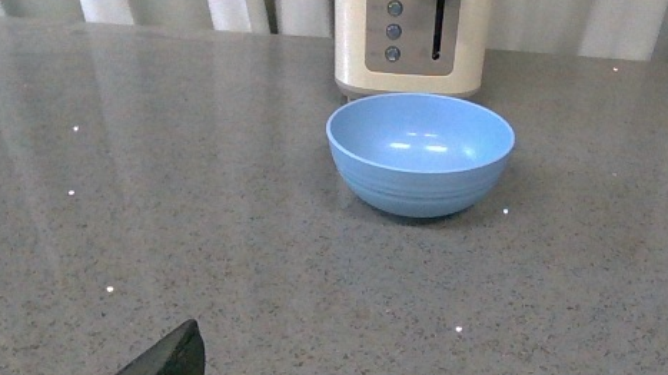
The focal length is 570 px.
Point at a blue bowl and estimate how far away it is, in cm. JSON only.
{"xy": [419, 155], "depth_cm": 48.2}
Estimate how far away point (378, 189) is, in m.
0.387
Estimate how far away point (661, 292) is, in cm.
35.4
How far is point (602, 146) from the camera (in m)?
0.534
